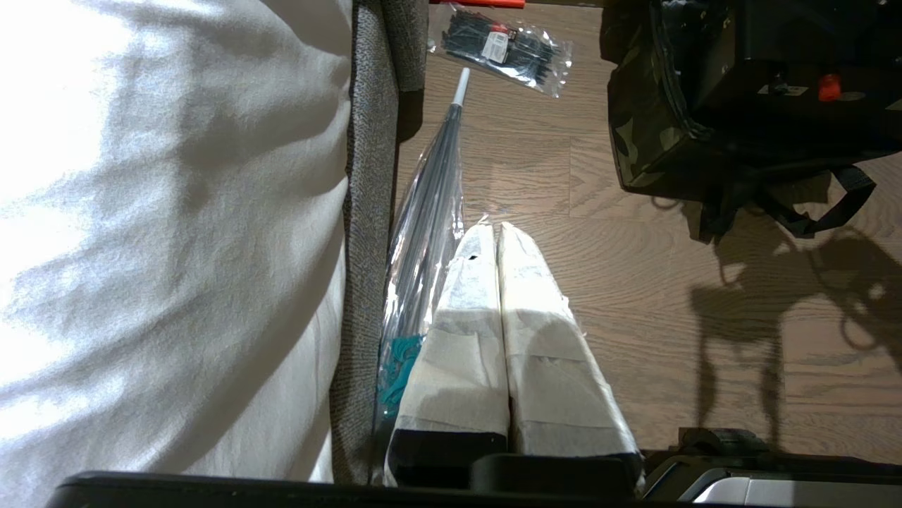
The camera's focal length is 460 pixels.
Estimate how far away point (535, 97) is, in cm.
73.4
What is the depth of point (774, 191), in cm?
67.9
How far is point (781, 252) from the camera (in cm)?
68.9
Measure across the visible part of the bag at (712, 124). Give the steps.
Real size: about 44.4 cm
Edges: (601, 34), (836, 226)
Size in the image = sqrt((836 - 601)^2 + (226 - 34)^2) = 303 px
